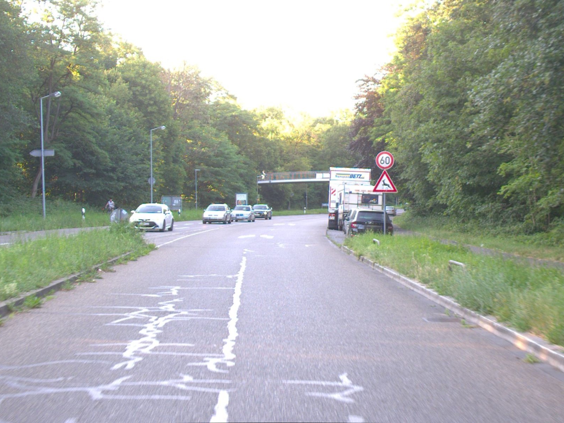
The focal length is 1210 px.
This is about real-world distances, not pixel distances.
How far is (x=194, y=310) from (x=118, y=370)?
6.23 meters

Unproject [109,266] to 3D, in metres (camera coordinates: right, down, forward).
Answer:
(-3.70, 1.18, 25.90)

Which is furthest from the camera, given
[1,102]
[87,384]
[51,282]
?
[1,102]

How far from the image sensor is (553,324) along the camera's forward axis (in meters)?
12.6

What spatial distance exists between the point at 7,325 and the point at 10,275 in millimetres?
4572

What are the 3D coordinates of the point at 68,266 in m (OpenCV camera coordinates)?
(-4.02, 1.03, 22.67)

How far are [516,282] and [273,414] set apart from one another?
9.10 metres

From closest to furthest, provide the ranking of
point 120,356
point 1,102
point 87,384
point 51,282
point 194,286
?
1. point 87,384
2. point 120,356
3. point 51,282
4. point 194,286
5. point 1,102

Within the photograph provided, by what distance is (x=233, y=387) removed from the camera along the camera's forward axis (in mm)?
10144

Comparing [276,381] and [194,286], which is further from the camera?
[194,286]

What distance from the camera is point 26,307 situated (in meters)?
16.6

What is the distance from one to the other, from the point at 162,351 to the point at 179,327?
241cm

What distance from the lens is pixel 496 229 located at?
166 feet

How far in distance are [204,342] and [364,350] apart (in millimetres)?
1848

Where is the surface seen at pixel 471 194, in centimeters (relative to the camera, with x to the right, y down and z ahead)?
(879, -80, 5621)

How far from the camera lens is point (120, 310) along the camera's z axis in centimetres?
1713

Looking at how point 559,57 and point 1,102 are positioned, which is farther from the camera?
point 1,102

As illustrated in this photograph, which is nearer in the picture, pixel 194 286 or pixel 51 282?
pixel 51 282

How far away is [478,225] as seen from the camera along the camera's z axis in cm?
5520

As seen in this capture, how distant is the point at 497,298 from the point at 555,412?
6.55m

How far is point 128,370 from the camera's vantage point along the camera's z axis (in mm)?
11161

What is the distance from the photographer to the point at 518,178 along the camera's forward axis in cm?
5218

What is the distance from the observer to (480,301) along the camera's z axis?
15.5 meters
